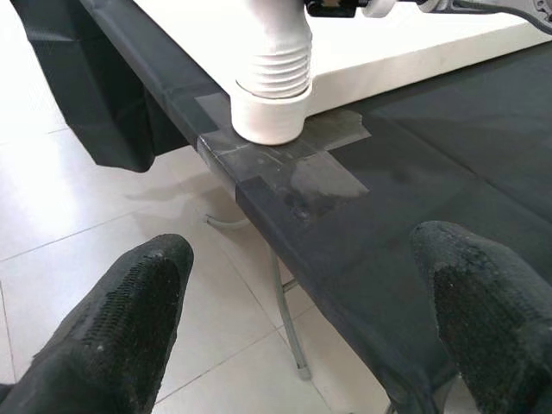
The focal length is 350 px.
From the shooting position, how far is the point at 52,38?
1.940ft

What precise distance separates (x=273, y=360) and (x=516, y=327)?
32.74 inches

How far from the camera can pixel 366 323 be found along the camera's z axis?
184mm

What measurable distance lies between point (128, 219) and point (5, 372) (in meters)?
0.444

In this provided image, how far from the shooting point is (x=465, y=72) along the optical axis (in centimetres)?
39.7

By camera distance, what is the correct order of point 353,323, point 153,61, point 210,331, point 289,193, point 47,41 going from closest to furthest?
point 353,323 < point 289,193 < point 153,61 < point 47,41 < point 210,331

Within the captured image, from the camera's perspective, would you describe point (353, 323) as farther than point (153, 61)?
No

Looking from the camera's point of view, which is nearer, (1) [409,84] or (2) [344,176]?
(2) [344,176]

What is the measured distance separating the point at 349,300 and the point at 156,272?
0.444ft

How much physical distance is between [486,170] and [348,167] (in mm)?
114

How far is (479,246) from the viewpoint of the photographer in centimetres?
7.7

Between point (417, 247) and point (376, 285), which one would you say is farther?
point (376, 285)

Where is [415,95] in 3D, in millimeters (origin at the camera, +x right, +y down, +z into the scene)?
(134, -113, 350)

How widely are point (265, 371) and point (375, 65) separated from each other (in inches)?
28.13

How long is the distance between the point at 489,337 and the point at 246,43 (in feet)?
0.711

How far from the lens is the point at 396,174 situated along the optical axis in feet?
0.881

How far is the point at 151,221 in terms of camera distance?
1031mm

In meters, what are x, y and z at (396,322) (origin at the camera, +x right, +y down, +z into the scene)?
(0.061, 0.060, 0.185)

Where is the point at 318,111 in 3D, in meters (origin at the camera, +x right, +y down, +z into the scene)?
(0.033, -0.085, 0.308)

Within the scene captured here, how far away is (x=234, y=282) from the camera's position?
935mm

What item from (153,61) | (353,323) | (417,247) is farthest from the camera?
(153,61)

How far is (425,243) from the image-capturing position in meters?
0.092

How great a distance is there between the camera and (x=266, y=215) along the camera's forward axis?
0.229 meters
